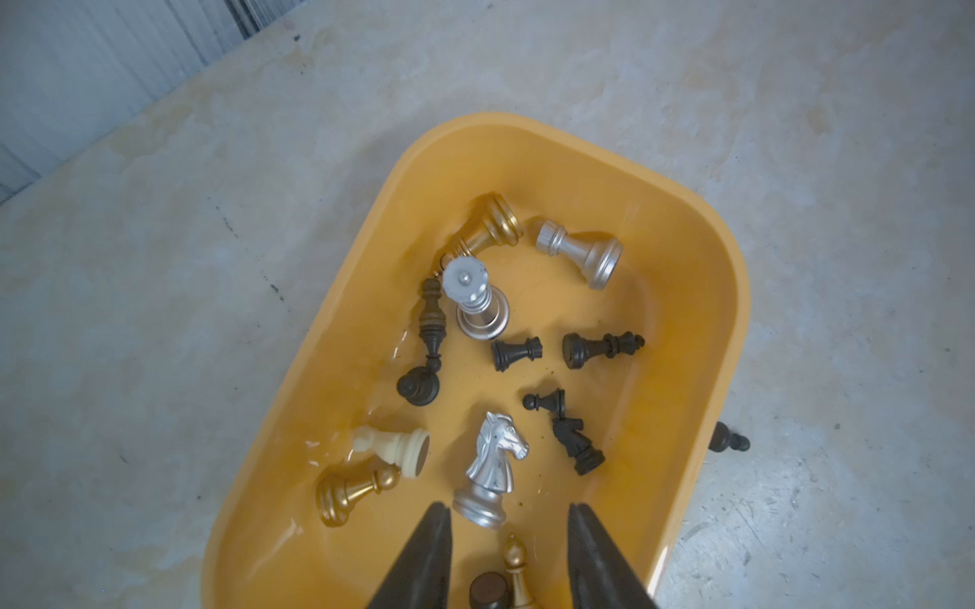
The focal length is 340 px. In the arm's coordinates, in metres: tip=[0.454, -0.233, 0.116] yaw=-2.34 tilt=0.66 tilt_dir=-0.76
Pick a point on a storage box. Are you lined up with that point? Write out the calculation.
Storage box: at (732, 296)
Going straight down, the gripper lands at: (496, 451)
Gap right in the picture ≈ 0.097 m
Gap up in the picture ≈ 0.065 m
Picture right, in the arm's axes = (cos(yaw), sin(yaw)) = (cos(-2.34), sin(-2.34)) = (-0.696, -0.718)
Picture up, in the arm's axes = (-sin(yaw), cos(yaw)) = (0.718, -0.696)
Move = gap right × picture right + gap up × picture up = 0.097 × (-0.696, -0.718) + 0.065 × (0.718, -0.696) = (-0.021, -0.115) m
Goal = tip + move = (0.454, -0.233) + (-0.021, -0.115) = (0.433, -0.348) m
Length of the move = √((-0.021)² + (-0.115)²) = 0.117 m
Lined up (within 0.02 m)? 0.117 ≥ 0.02, so no
